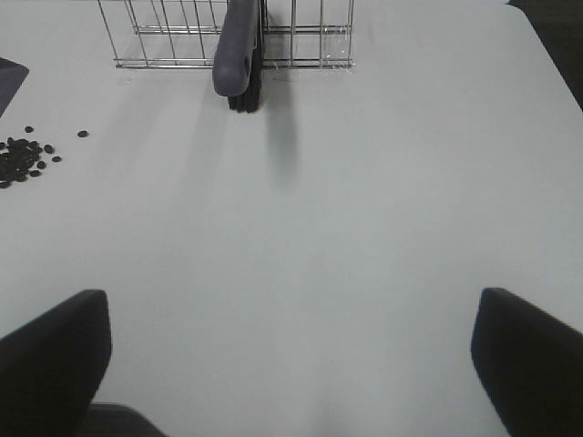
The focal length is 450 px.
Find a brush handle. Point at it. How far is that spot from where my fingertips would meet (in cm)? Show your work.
Where the fingertips would meet: at (292, 321), depth ≈ 12.0 cm
Brush handle: at (233, 55), depth ≈ 36.1 cm
Ahead = object depth - fingertip depth = 36.1 - 12.0 = 24.1 cm
Right of the fingertips ≈ -4.6 cm
Down from the fingertips ≈ -14.8 cm
Total distance = √(ahead² + right² + down²) = √(24.1² + (-4.6)² + (-14.8)²) = 28.7 cm
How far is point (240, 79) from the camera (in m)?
0.35
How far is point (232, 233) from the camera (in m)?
0.42
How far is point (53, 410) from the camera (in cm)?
9.3
